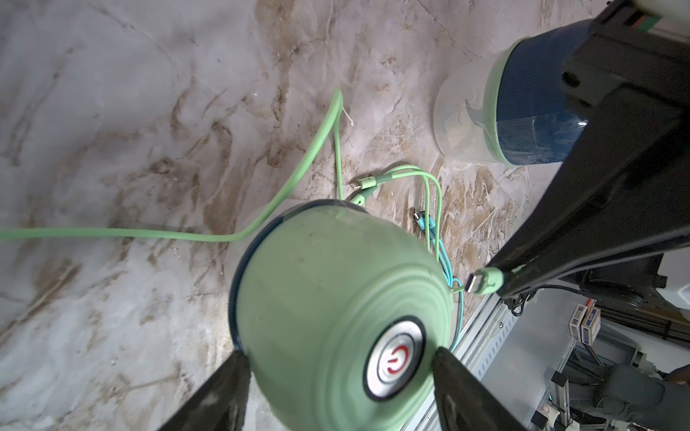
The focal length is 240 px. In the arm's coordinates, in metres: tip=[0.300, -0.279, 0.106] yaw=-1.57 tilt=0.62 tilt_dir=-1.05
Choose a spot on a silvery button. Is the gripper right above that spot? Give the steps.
Silvery button: pixel (393, 360)
Spot straight below the gripper: (341, 360)
Offset right in the image ≈ 0.007 m
Offset up in the image ≈ 0.012 m
Image right, in the arm's axes = (cos(yaw), sin(yaw)) = (cos(-1.57), sin(-1.57)) = (0.001, -1.000)
Image up, in the arm's axes = (-sin(yaw), cos(yaw)) = (1.000, 0.001)
Move = offset right × image right + offset up × image up = 0.007 × (0.001, -1.000) + 0.012 × (1.000, 0.001) = (0.012, -0.007) m
Goal = tip + move = (0.300, -0.279) + (0.012, -0.007) = (0.312, -0.286) m
Distance to move = √(0.012² + (-0.007)²) = 0.014 m
Lined up (within 0.02 m)? 0.014 < 0.02, so yes
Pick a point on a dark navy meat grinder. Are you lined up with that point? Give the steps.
Dark navy meat grinder: pixel (529, 101)
Spot straight below the gripper: (341, 360)
Offset right in the image ≈ 0.154 m
Offset up in the image ≈ 0.113 m
Image right, in the arm's axes = (cos(yaw), sin(yaw)) = (cos(-1.57), sin(-1.57)) = (0.001, -1.000)
Image up, in the arm's axes = (-sin(yaw), cos(yaw)) = (1.000, 0.001)
Move = offset right × image right + offset up × image up = 0.154 × (0.001, -1.000) + 0.113 × (1.000, 0.001) = (0.113, -0.154) m
Goal = tip + move = (0.300, -0.279) + (0.113, -0.154) = (0.413, -0.433) m
Distance to move = √(0.113² + (-0.154)²) = 0.191 m
Lined up (within 0.02 m)? 0.191 ≥ 0.02, so no
